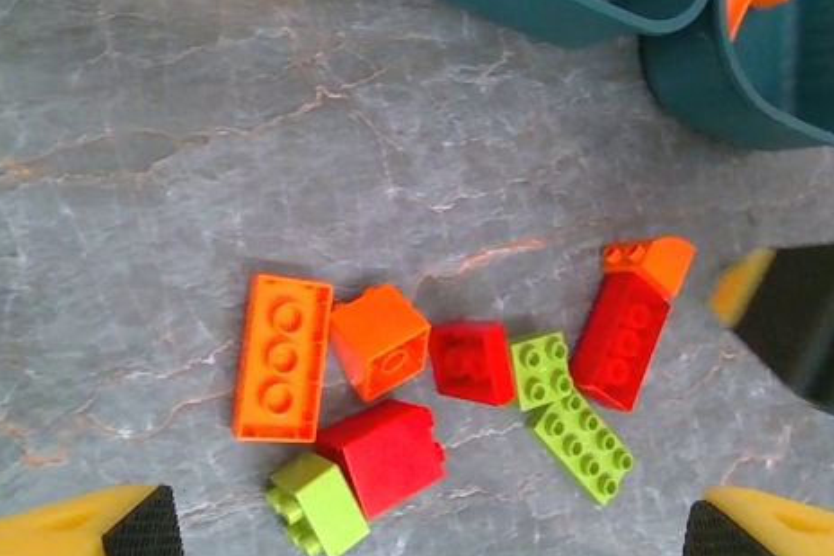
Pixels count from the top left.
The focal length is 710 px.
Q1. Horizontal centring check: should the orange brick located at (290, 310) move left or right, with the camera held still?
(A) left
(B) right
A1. (B)

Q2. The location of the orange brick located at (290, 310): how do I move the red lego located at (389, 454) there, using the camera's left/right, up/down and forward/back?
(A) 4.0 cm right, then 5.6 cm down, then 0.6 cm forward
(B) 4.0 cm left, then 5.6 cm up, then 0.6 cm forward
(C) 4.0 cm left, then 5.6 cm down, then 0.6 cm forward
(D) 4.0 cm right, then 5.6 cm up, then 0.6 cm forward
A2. (B)

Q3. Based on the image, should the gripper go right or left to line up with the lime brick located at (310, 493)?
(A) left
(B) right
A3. (A)

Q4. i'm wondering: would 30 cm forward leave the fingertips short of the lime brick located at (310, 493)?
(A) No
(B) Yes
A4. (A)

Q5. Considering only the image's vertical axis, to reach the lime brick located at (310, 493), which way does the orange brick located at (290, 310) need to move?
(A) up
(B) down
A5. (B)

